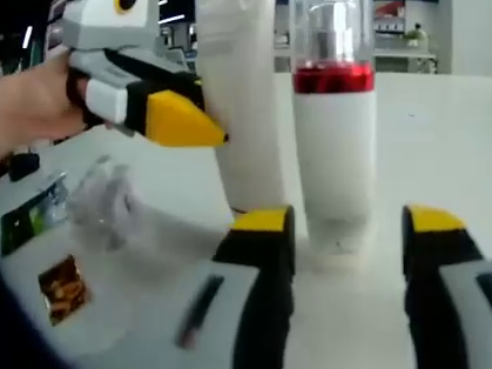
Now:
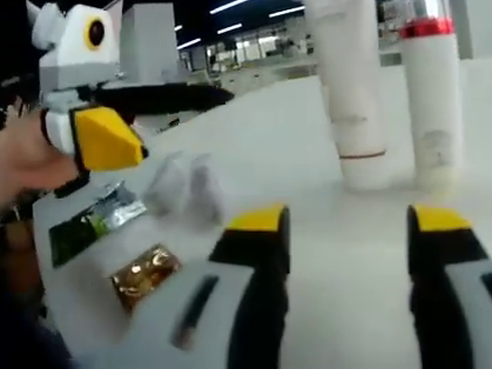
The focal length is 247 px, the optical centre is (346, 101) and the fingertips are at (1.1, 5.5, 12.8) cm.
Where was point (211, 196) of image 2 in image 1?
[114, 217]
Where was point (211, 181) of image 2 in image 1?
[119, 199]
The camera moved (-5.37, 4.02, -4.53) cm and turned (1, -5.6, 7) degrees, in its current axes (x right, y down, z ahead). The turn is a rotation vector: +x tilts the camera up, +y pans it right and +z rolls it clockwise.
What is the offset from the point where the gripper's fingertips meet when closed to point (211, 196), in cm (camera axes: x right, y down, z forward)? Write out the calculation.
Match in image 1: (114, 217)
Lens distortion: too large to triangulate
Estimated depth ≈ 16.3 cm
Right of the camera ≈ -10.6 cm
Down from the camera ≈ 7.5 cm
From the fingertips = (right, down, depth) − fingertips = (-10.6, 7.5, 16.3) − (1.1, 5.5, 12.8) = (-11.7, 2.0, 3.5) cm
Would the fingertips close on that exact spot? no
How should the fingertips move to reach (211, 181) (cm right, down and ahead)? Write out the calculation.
Match in image 1: (119, 199)
Lens distortion: too large to triangulate
Estimated depth ≈ 19.1 cm
Right of the camera ≈ -12.2 cm
Down from the camera ≈ 7.3 cm
From the fingertips = (right, down, depth) − fingertips = (-12.2, 7.3, 19.1) − (1.1, 5.5, 12.8) = (-13.3, 1.8, 6.3) cm
Would the fingertips close on that exact spot? no
